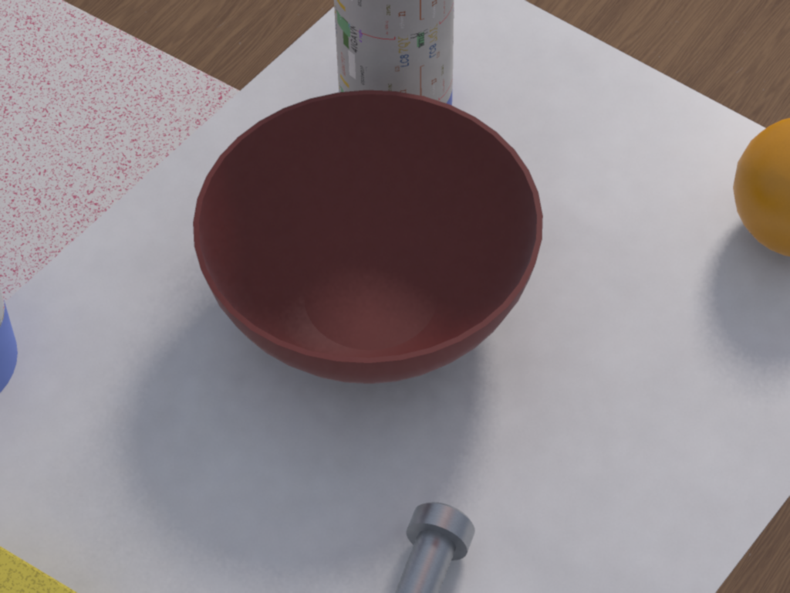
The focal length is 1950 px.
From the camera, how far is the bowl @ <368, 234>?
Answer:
~105.9 cm.
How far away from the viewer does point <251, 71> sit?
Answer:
~212.5 cm.
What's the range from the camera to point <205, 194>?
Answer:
~99.7 cm.
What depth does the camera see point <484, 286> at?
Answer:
~102.3 cm.
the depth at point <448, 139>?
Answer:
~104.0 cm.
